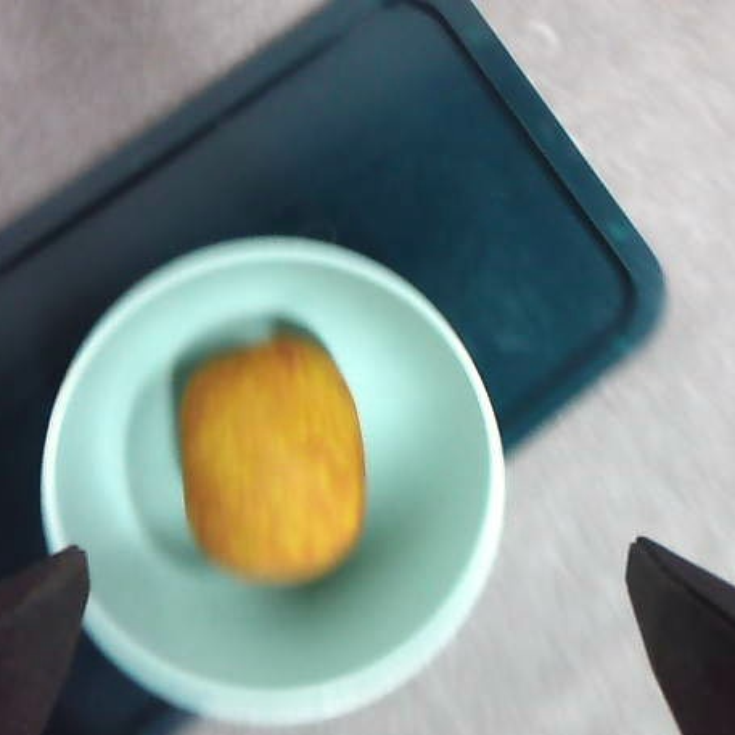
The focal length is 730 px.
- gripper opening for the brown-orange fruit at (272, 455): 5.3 centimeters.
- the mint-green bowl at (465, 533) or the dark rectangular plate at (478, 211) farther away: The dark rectangular plate.
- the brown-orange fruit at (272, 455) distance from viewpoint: 20.8 centimeters.
